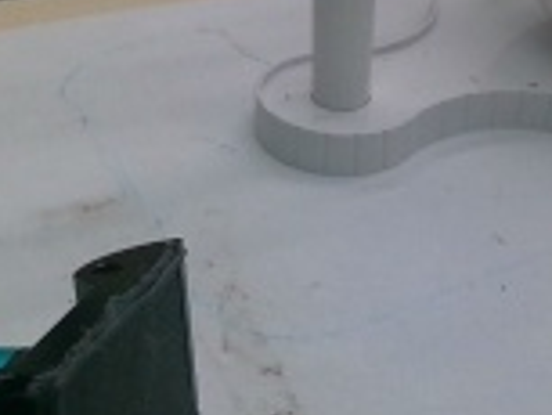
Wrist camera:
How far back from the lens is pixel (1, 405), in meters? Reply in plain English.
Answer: Pixel (1, 405) is at a depth of 0.073 m.
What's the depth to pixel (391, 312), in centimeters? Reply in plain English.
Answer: Seen from the camera, pixel (391, 312) lies at a depth of 21.1 cm.
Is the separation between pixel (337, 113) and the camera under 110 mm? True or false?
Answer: False
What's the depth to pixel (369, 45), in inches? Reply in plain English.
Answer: Relative to the camera, pixel (369, 45) sits at a depth of 10.2 in.
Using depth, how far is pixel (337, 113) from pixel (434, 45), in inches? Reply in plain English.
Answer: distance from pixel (337, 113) to pixel (434, 45) is roughly 2.6 in
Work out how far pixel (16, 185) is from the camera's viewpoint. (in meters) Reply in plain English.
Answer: The range from the camera to pixel (16, 185) is 0.260 m.
